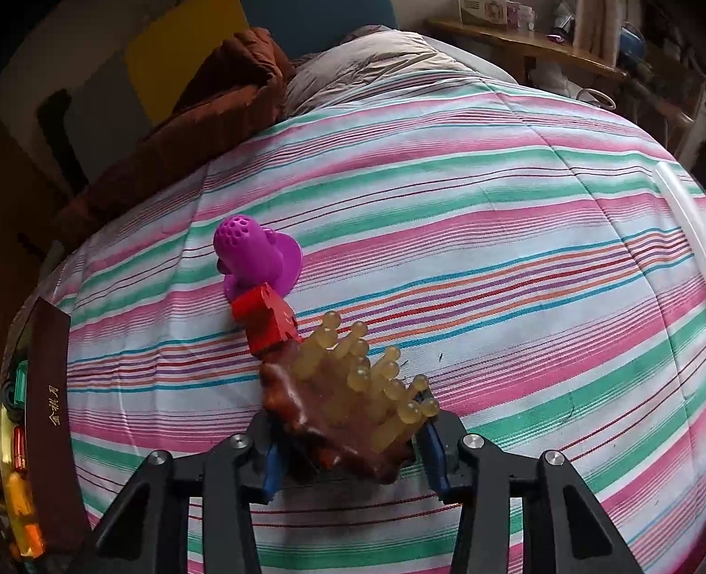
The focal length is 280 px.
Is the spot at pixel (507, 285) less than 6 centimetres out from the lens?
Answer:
No
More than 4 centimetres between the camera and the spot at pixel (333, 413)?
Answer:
Yes
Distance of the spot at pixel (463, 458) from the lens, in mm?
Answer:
69 millimetres
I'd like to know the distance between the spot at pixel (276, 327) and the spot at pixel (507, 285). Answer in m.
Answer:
0.117 metres
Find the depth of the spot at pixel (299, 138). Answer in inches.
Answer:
9.8 inches
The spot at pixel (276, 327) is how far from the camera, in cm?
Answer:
11.4 centimetres
